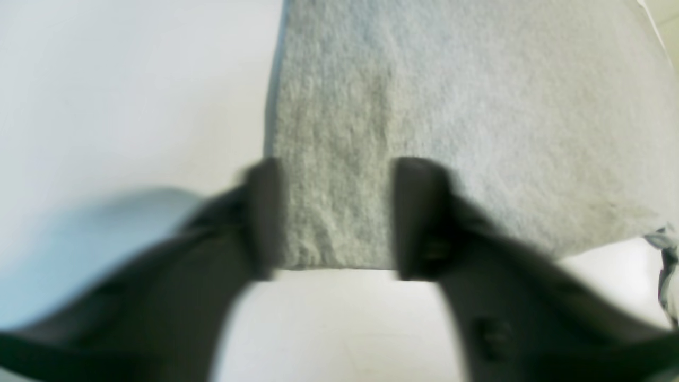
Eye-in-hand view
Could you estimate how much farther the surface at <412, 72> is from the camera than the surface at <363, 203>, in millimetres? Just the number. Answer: 36
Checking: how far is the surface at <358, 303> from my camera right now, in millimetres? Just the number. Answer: 145
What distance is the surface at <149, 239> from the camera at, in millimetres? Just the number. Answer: 118
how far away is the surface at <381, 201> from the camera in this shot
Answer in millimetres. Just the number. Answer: 161
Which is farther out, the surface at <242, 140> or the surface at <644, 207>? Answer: surface at <644, 207>
